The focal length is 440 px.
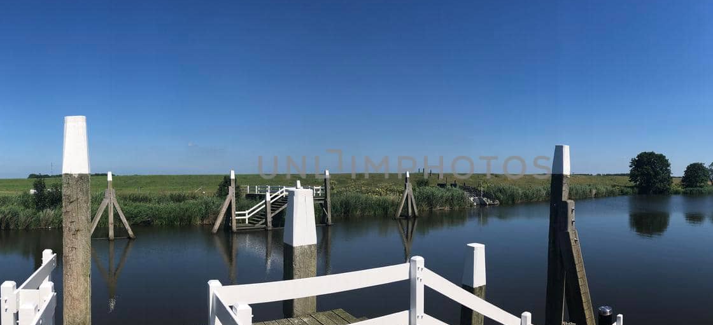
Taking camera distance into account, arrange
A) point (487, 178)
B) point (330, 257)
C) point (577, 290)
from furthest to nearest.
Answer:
point (487, 178), point (330, 257), point (577, 290)

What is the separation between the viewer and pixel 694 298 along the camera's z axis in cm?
1096

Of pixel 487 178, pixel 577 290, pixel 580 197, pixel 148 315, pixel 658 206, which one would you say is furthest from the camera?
pixel 487 178

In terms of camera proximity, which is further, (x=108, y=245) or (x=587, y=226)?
(x=587, y=226)

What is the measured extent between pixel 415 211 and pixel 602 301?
1730cm

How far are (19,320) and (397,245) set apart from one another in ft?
54.9

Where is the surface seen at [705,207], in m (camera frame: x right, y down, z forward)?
(33.09, 4.27, 38.00)

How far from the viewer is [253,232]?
893 inches

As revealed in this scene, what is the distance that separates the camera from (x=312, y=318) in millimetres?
5039

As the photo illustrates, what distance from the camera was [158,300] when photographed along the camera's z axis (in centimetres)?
1157

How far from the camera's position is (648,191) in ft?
208

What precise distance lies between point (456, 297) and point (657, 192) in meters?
75.0

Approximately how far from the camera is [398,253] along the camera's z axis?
55.8 feet

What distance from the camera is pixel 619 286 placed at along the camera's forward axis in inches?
470

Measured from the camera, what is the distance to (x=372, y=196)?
30.3 m

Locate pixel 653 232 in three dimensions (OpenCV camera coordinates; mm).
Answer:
(16038, 3803, 21891)

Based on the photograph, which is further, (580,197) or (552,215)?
(580,197)

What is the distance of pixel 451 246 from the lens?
18.2m

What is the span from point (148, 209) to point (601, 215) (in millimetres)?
29482

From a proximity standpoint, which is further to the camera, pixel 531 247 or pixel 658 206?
pixel 658 206

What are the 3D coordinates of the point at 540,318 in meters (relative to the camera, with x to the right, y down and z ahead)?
(4.18, 3.55, 9.45)

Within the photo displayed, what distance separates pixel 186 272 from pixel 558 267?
11630mm

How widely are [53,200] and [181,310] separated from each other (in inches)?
673
